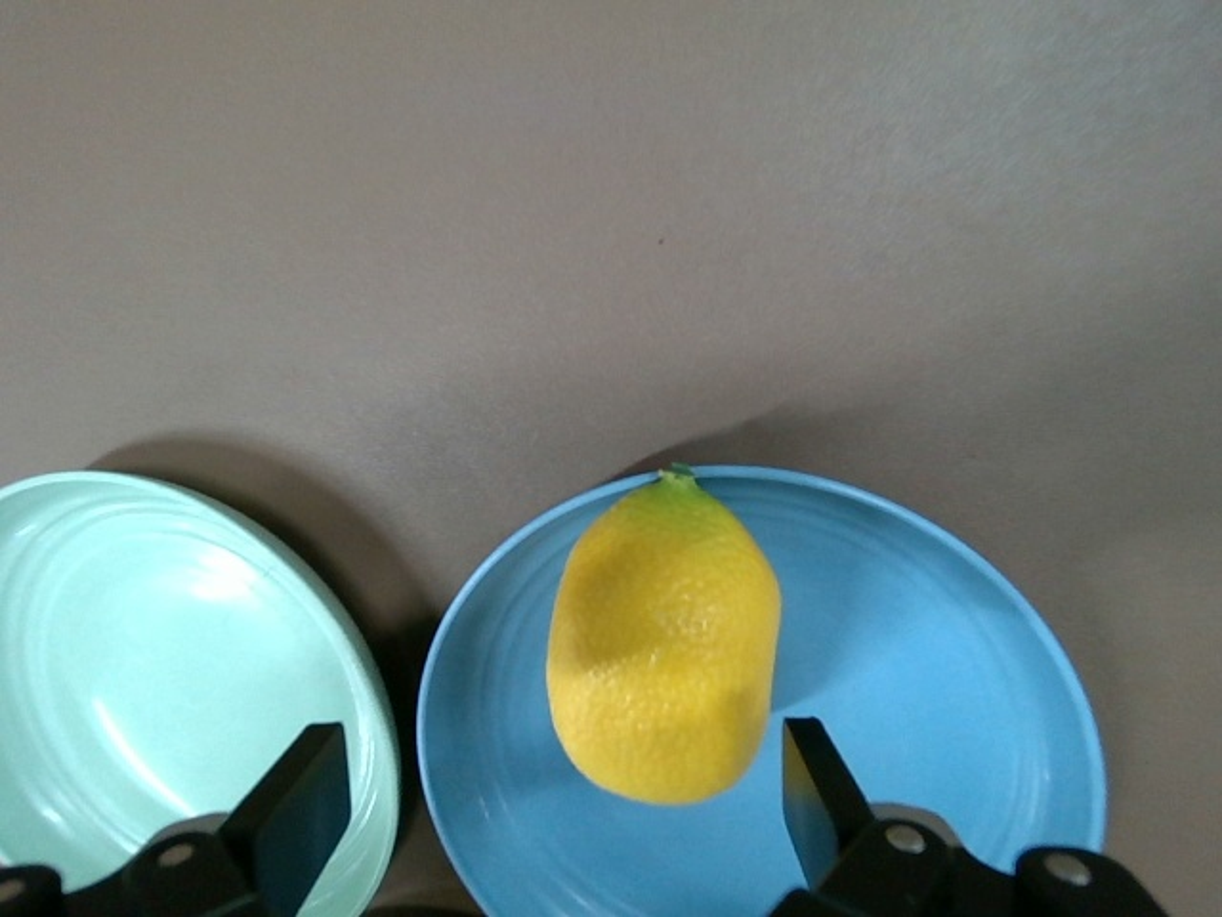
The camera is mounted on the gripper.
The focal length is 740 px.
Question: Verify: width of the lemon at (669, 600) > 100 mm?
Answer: no

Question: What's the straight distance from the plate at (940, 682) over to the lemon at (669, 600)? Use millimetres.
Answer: ~92 mm

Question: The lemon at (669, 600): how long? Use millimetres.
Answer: Looks like 83 mm.

